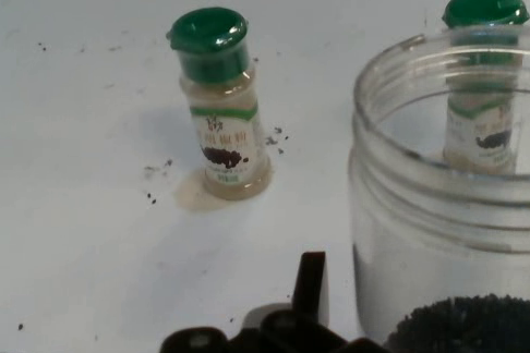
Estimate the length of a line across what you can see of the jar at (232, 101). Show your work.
Physical size ~ 3.4 cm
Edge pixels: (190, 109), (256, 98)
Size in the image = sqrt((256 - 190)**2 + (109 - 98)**2) = 67 px
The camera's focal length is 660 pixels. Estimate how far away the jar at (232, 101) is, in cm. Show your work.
Depth = focal length * physical size / size in the image = 660 * 3.4 / 67 = 33.5 cm
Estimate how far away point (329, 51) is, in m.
0.476
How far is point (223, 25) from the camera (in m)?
0.314
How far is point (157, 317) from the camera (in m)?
0.318
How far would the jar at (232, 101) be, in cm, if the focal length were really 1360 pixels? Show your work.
Depth = focal length * physical size / size in the image = 1360 * 3.4 / 67 = 69.0 cm
